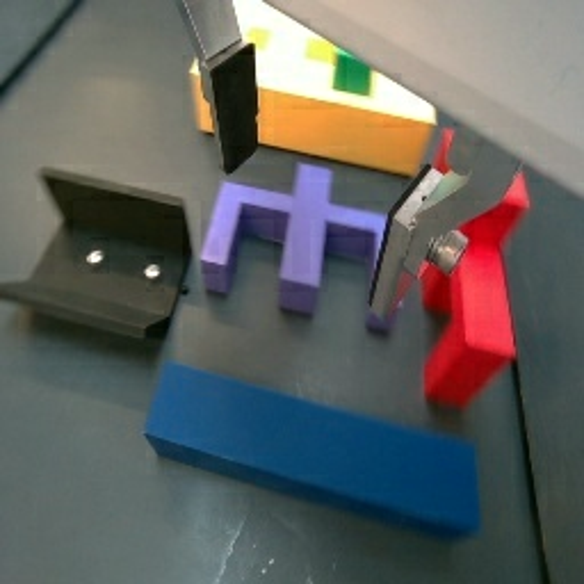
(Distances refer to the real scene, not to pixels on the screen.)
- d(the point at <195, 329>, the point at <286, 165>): 166 mm.
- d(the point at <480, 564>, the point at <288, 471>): 134 mm.
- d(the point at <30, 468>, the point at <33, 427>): 21 mm.
